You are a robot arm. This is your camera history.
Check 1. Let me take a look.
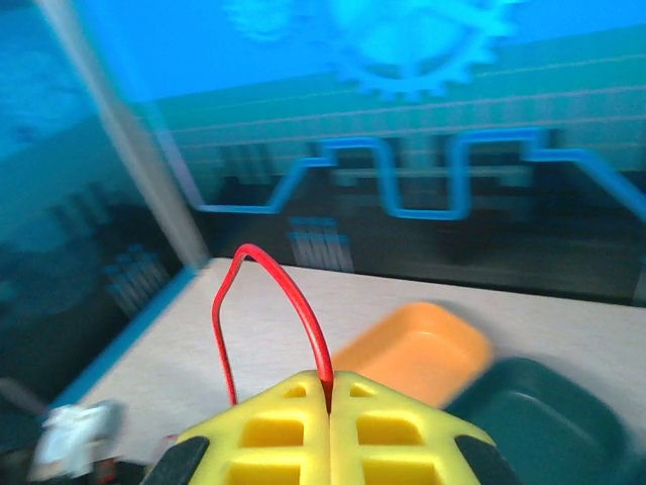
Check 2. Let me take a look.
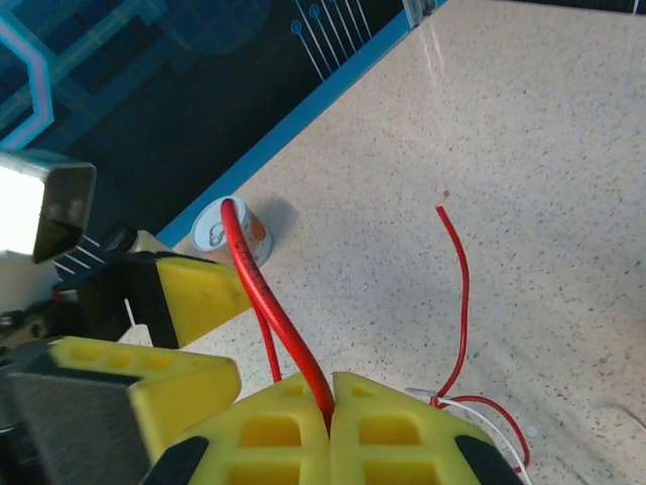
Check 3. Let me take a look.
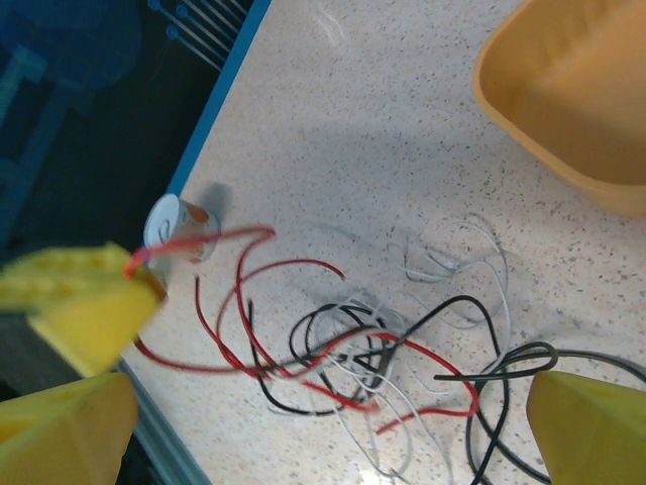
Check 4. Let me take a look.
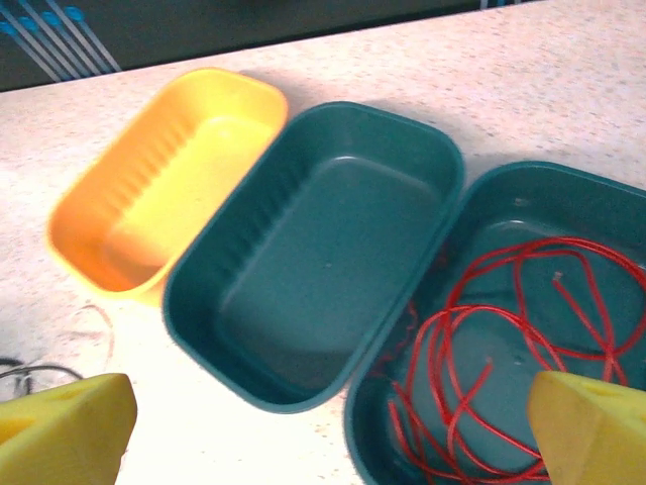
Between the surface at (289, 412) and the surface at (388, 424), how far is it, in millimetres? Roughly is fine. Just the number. 80
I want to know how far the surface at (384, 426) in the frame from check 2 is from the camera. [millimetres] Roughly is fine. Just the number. 72
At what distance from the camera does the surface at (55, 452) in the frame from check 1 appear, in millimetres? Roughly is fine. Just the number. 411
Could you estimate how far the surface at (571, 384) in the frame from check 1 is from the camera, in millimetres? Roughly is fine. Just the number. 467
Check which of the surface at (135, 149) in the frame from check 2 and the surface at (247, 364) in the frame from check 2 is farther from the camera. surface at (135, 149) in the frame from check 2
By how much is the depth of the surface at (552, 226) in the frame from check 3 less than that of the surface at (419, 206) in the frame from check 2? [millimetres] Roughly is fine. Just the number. 150
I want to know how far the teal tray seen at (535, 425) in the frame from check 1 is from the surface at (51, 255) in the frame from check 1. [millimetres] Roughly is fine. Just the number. 841
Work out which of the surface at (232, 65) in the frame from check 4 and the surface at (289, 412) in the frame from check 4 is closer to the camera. surface at (289, 412) in the frame from check 4
